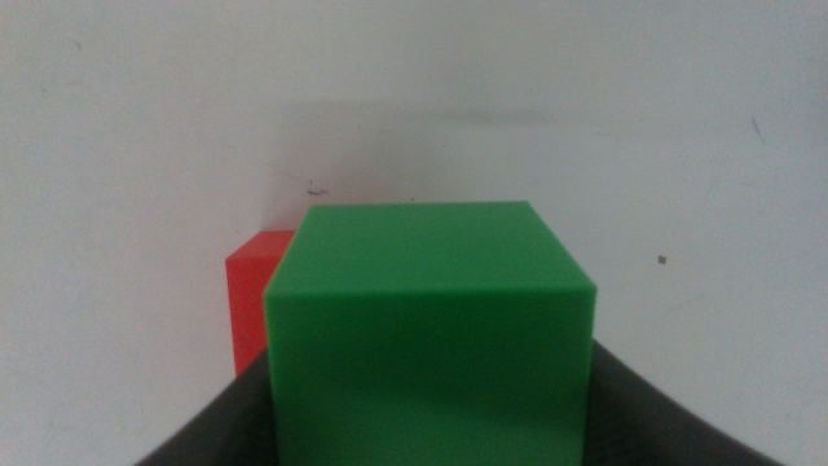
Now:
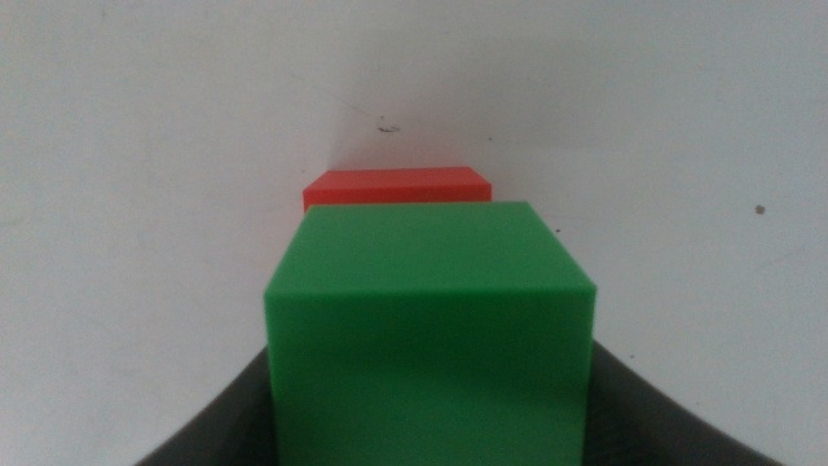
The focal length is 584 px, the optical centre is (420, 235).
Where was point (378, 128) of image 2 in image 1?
[307, 192]
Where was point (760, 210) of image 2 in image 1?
[662, 260]
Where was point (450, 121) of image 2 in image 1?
[375, 183]
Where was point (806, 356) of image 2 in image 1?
[714, 394]
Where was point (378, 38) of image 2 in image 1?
[305, 109]
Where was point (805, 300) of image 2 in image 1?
[709, 342]
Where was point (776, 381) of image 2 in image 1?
hidden
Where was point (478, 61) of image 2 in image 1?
[398, 129]
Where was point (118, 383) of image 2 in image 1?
[58, 439]
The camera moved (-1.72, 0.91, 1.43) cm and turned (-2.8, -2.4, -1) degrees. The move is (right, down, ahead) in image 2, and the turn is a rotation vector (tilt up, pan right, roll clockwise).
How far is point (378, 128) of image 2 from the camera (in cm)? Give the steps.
Match in image 1: (307, 192)
Lens distortion: small
With the camera's turn undone = (307, 192) rotated by (2.8, 2.4, 1) degrees = (333, 162)
Parallax in x = 333 - 378 = -45 px
Pixels from centre = 333 - 420 = -87 px
Depth = (focal length * move right - pixels from centre * move ahead) / parallax = (584 * (-1.72) - (-87) * 1.43) / (-45) = (-1004.48 - (-124.41)) / (-45) = -880.07 / (-45) = 19.6 cm
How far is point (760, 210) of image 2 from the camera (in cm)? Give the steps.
Match in image 1: (662, 260)
Lens distortion: small
With the camera's turn undone = (662, 260) rotated by (2.8, 2.4, 1) degrees = (691, 236)
Parallax in x = 691 - 760 = -69 px
Pixels from centre = 691 - 420 = 271 px
Depth = (focal length * move right - pixels from centre * move ahead) / parallax = (584 * (-1.72) - 271 * 1.43) / (-69) = (-1004.48 - 387.53) / (-69) = -1392.01 / (-69) = 20.2 cm
